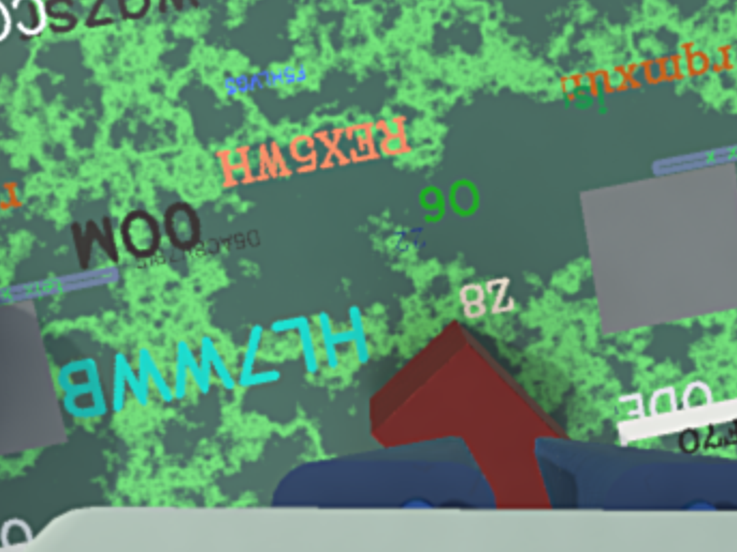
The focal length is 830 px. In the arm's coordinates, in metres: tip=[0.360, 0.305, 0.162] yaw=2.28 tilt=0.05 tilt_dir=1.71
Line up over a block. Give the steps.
Block: at (469, 409)
Spot straight below the gripper: (430, 297)
Error right in the image ≈ 0.009 m
Error up in the image ≈ -0.029 m
Image right, in the arm's axes = (cos(yaw), sin(yaw)) = (cos(2.28), sin(2.28)) = (-0.651, 0.759)
Image up, in the arm's axes = (-sin(yaw), cos(yaw)) = (-0.759, -0.651)
Move = error right · image right + error up · image up = 0.009 · (-0.651, 0.759) + (-0.029) · (-0.759, -0.651) = (0.016, 0.026) m
Goal = tip + move = (0.360, 0.305) + (0.016, 0.026) = (0.376, 0.331) m
Length of the move = √(0.016² + 0.026²) = 0.031 m
Lined up already (within 0.02 m)? 0.031 ≥ 0.02, so no
